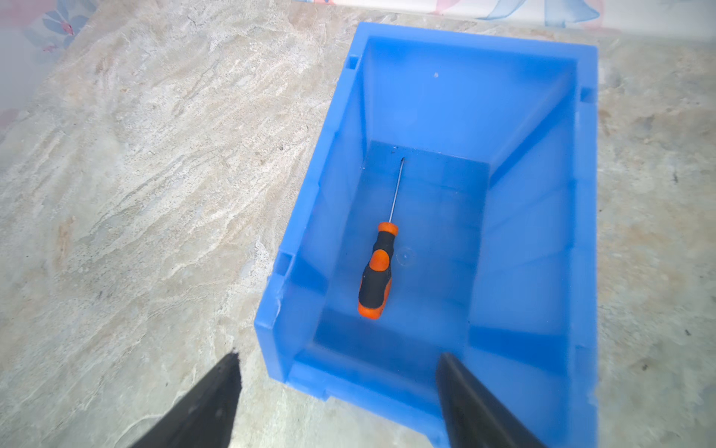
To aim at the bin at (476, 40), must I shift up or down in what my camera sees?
Up
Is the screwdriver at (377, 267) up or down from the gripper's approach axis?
Down
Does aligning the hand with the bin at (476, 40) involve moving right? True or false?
True
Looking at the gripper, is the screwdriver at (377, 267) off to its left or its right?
Right
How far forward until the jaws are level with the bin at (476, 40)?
0.143 meters
